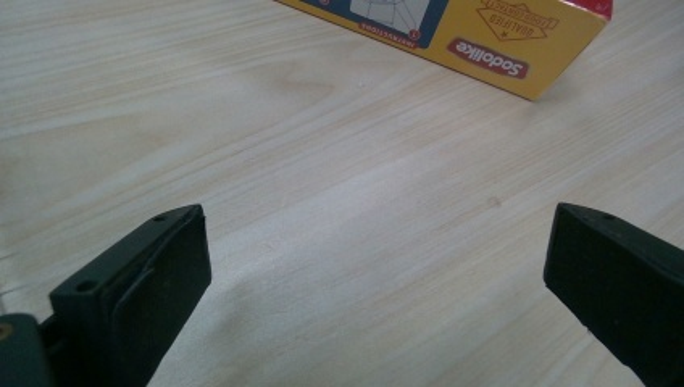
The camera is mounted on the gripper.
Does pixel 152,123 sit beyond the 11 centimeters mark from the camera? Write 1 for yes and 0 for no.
1

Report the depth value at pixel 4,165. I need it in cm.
Approximately 13.4 centimeters.

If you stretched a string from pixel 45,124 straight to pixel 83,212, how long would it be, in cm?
Estimated: 4.5 centimeters.

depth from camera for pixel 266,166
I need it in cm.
Its depth is about 15.0 centimeters.

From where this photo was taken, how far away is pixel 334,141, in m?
The depth is 0.161 meters.

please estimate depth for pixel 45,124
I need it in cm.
Approximately 14.3 centimeters.

